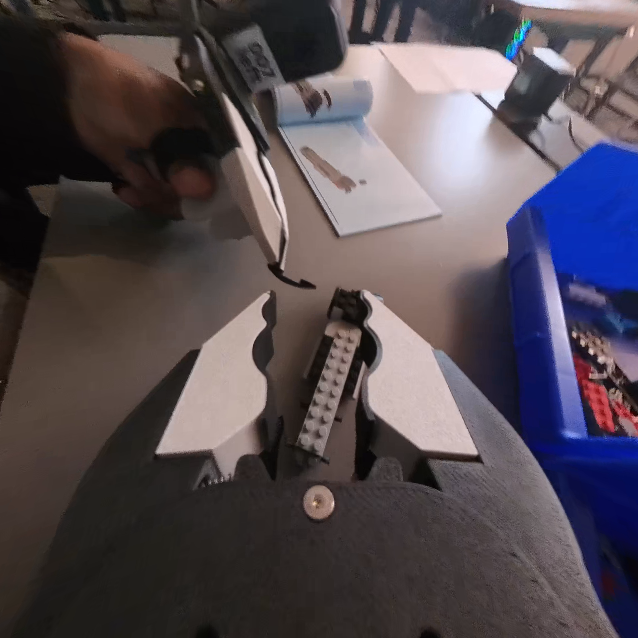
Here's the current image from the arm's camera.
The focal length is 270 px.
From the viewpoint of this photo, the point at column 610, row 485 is 4.7 in away.
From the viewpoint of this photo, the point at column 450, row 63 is 20.5 in away.
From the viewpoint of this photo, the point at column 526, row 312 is 7.4 in away.
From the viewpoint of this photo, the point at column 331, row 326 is 7.5 in away.
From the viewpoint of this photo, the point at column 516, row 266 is 8.5 in away.
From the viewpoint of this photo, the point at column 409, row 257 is 10.1 in away.
